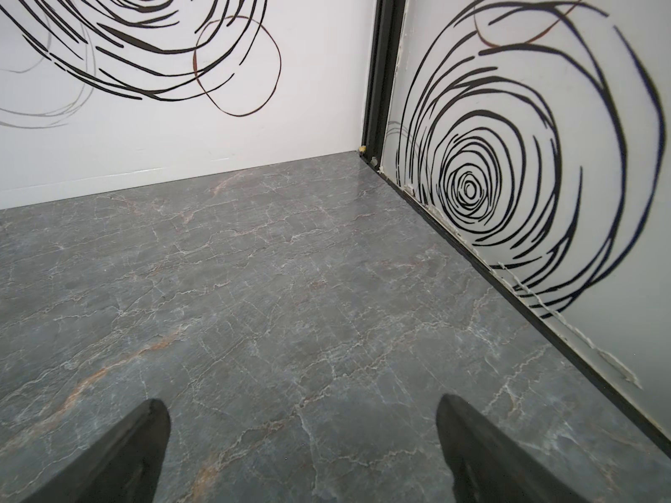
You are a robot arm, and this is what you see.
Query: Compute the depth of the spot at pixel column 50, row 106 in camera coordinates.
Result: ~326 millimetres
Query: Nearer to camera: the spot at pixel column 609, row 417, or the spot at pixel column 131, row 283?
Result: the spot at pixel column 609, row 417
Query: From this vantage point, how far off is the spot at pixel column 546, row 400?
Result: ~201 millimetres
